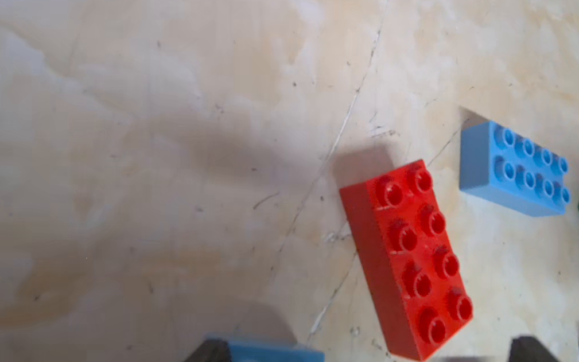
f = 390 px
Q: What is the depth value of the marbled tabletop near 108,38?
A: 130 millimetres.
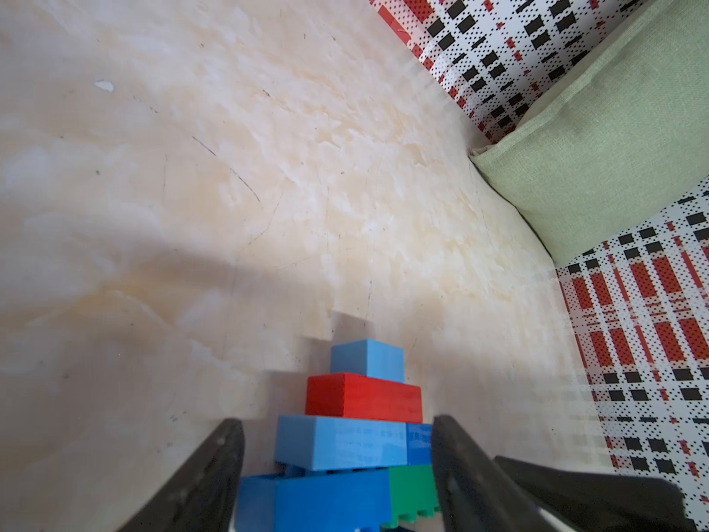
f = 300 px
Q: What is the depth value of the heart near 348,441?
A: 139 millimetres.
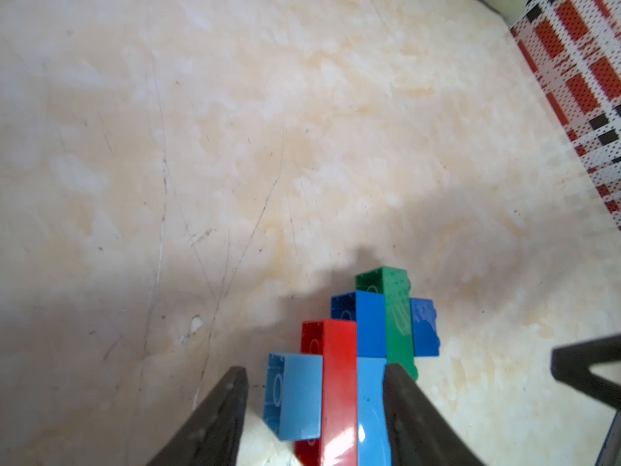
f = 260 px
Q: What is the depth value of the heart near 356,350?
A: 136 millimetres.
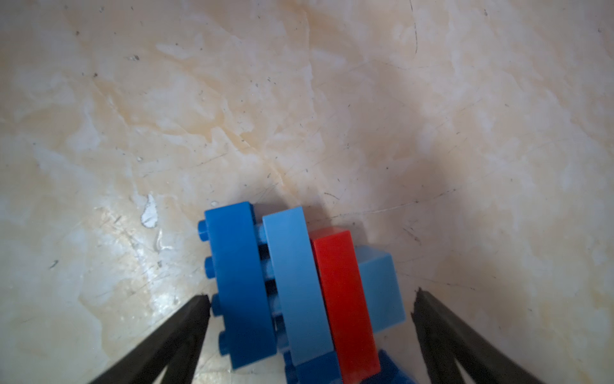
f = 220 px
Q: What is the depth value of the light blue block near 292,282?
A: 98 millimetres.
